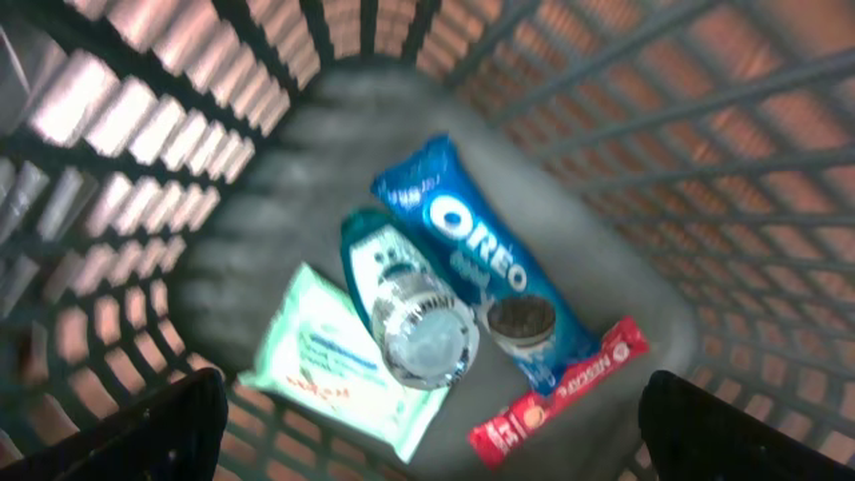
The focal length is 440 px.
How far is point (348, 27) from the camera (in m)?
0.232
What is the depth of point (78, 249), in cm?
16.6
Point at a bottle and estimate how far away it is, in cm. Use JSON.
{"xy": [417, 318], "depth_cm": 13.3}
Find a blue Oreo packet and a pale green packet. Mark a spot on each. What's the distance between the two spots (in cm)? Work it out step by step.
Blue Oreo packet: at (425, 189), depth ≈ 27.6 cm
Pale green packet: at (318, 361), depth ≈ 27.3 cm
Offset in the image plane ≈ 12.8 cm
Depth offset = 27.6 - 27.3 = 0.3 cm
Total distance = sqrt(offset in the image plane^2 + depth offset^2) = sqrt(12.8^2 + 0.3^2) = 12.8 cm
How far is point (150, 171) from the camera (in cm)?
17.7
